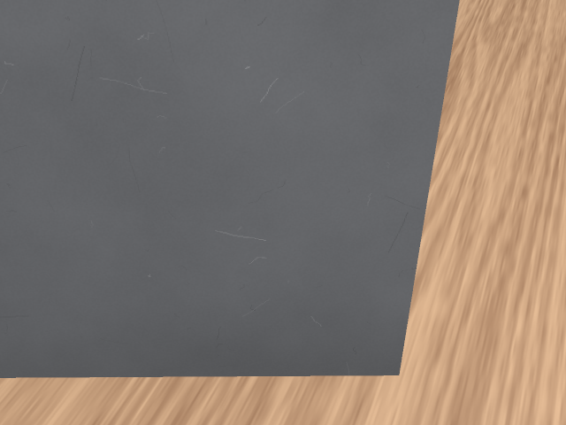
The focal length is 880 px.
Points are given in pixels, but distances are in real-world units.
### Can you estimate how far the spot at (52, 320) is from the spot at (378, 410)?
I'd say 12.1 centimeters.

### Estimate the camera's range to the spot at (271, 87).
I'd say 26.6 centimeters.

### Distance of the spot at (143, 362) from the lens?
Close to 32.2 centimeters.

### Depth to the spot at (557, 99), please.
It's roughly 55.3 centimeters from the lens.

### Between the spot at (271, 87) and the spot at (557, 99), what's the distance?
They're about 33.8 centimeters apart.

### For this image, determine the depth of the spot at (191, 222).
Roughly 29.0 centimeters from the viewpoint.

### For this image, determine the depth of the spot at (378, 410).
Maybe 31.7 centimeters.

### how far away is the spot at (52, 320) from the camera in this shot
Roughly 30.9 centimeters.

